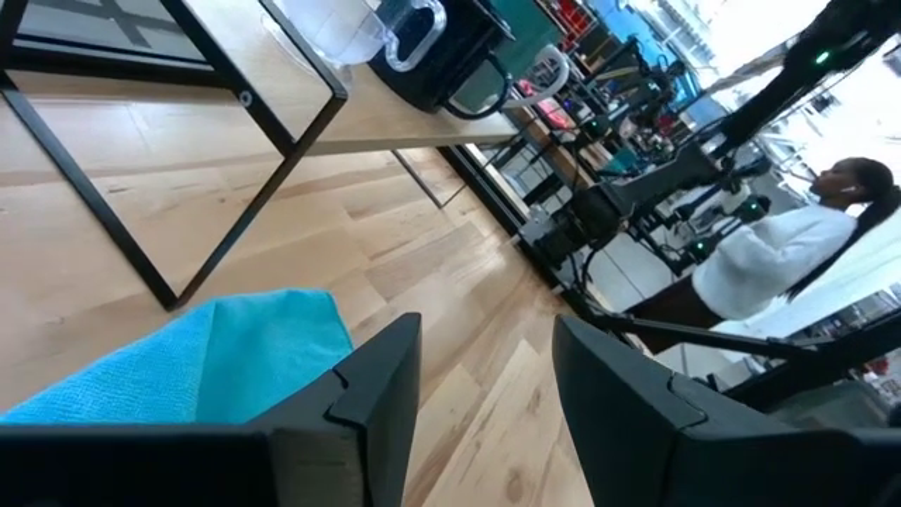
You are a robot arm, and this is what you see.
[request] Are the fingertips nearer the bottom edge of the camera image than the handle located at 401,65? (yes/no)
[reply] Yes.
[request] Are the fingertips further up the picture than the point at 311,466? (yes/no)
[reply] Yes.
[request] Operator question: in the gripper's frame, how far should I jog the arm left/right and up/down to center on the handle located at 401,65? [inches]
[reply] 1.7 to the left, then 2.8 up
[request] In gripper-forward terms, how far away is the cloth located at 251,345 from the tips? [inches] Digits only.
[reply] 6.2
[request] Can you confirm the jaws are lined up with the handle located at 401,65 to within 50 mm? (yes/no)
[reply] No.
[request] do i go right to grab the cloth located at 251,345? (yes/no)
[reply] No.
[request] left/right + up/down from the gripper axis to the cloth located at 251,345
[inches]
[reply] 5.5 to the left, then 3.8 down
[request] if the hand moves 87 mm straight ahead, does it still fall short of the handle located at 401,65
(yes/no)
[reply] Yes.
